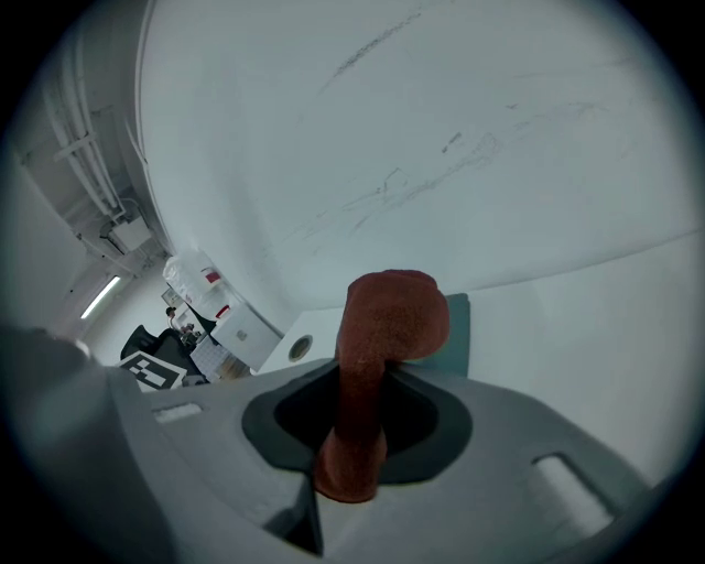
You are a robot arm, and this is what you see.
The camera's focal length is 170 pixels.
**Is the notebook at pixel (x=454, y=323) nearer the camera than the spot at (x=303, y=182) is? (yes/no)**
yes

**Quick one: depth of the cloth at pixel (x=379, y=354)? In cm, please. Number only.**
9.6

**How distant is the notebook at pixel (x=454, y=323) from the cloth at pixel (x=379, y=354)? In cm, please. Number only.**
12.9

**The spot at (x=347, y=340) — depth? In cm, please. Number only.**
10.2

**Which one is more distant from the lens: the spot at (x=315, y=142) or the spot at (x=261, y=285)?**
spot at (x=261, y=285)

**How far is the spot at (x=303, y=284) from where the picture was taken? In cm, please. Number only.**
43.1

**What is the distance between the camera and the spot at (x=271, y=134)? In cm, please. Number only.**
19.5

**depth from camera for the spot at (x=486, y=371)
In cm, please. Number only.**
12.3

